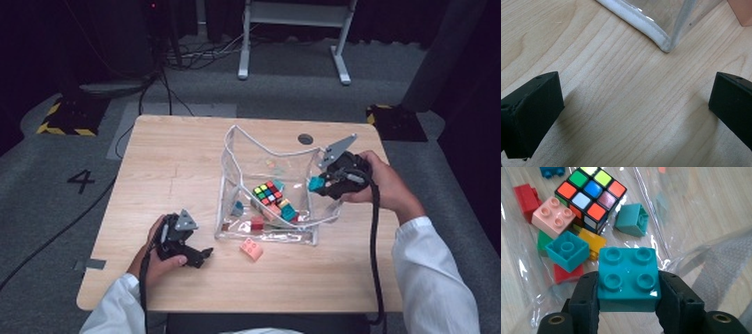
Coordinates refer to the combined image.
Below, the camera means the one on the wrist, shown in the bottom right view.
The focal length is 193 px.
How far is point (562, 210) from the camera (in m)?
0.200
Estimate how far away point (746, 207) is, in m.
0.315
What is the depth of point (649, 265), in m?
0.090
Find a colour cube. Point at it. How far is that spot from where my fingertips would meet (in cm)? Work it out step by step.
Where the fingertips would meet: at (627, 284), depth ≈ 11.2 cm
Colour cube: at (590, 191), depth ≈ 19.9 cm
Ahead = object depth − fingertip depth = 19.9 − 11.2 = 8.7 cm
Right of the fingertips ≈ -3.1 cm
Down from the fingertips ≈ -9.2 cm
Straight-line distance = √(ahead² + right² + down²) = √(8.7² + (-3.1)² + (-9.2)²) = 13.0 cm
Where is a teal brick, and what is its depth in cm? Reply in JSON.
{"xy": [628, 280], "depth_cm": 8.6}
